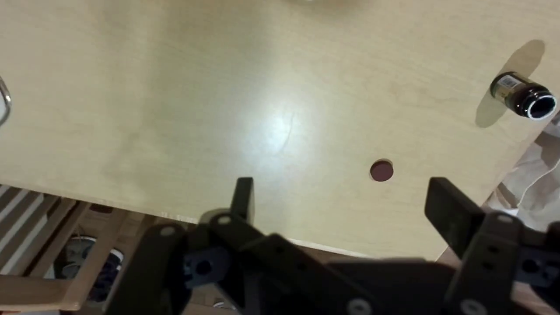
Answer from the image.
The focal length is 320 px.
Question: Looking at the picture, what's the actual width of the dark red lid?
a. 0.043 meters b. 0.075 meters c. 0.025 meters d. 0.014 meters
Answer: a. 0.043 meters

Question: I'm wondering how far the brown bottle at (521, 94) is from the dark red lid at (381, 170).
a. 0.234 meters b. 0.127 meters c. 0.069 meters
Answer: a. 0.234 meters

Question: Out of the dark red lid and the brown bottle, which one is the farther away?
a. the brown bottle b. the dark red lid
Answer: b. the dark red lid

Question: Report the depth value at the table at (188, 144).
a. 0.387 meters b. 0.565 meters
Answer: b. 0.565 meters

